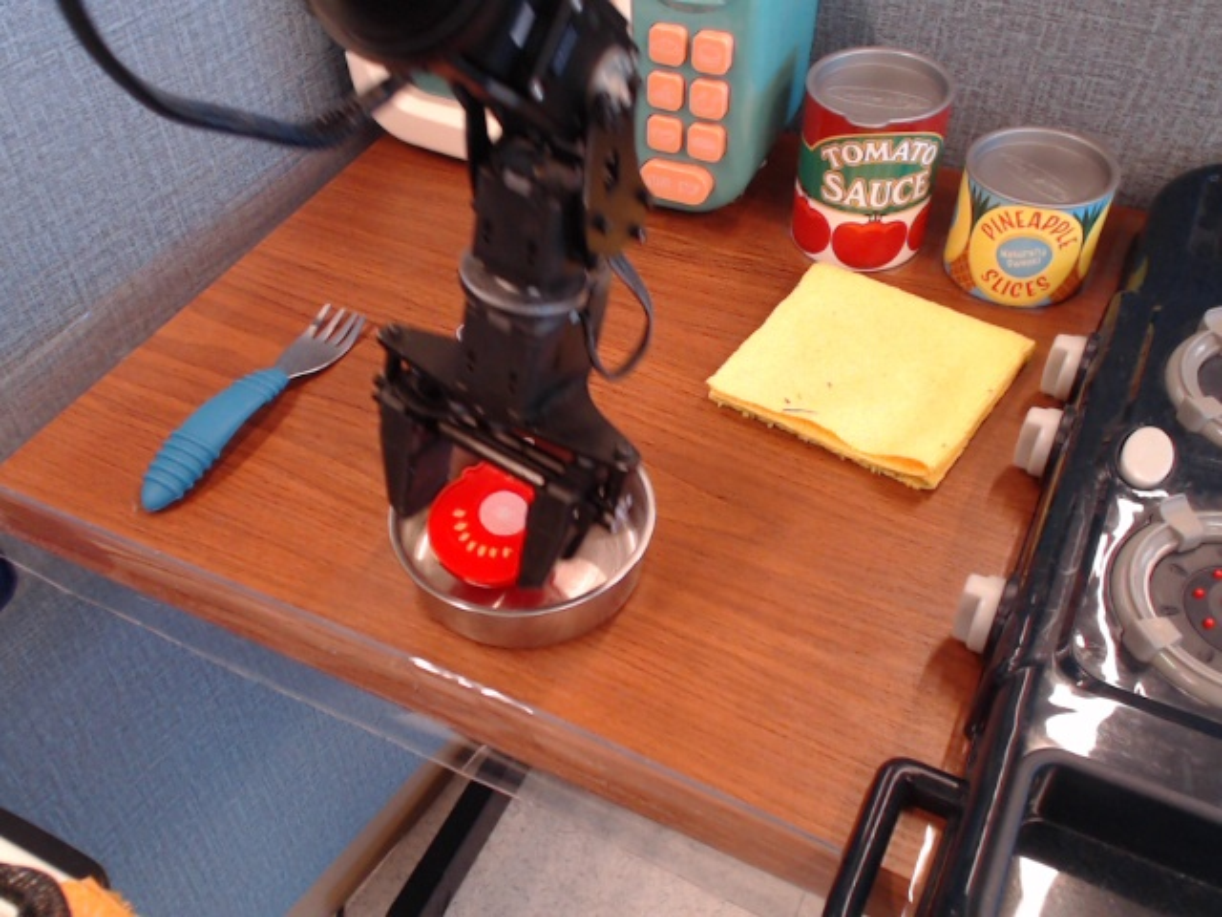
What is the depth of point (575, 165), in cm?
34.2
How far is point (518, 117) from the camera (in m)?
0.353
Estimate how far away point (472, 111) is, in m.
0.331
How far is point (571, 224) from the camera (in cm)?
34.2
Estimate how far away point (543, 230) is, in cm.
33.5
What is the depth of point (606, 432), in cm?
37.5
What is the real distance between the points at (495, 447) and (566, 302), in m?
0.069
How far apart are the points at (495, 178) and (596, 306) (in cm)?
6.4
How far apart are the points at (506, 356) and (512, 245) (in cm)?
3.8
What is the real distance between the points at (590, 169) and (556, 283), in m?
0.044
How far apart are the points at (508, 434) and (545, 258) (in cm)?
7.5
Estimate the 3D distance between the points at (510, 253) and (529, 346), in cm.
3.0
